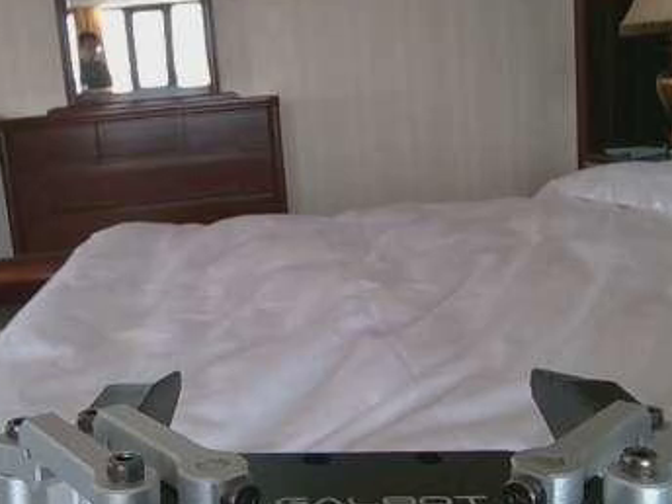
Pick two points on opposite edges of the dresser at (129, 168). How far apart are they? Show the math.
Physical size ≈ 113.8 cm
Edges: (6, 189), (279, 143)
Apparent size = √((279 - 6)² + (189 - 143)²) = 277 px
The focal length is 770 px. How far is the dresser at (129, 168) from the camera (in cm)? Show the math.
Distance = focal length × physical size / apparent size = 770 × 113.8 / 277 = 316.3 cm
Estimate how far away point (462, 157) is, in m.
3.918
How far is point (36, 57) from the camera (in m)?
3.534
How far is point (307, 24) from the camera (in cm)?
370.2
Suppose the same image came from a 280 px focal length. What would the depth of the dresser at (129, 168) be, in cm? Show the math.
Distance = focal length × physical size / apparent size = 280 × 113.8 / 277 = 115.0 cm
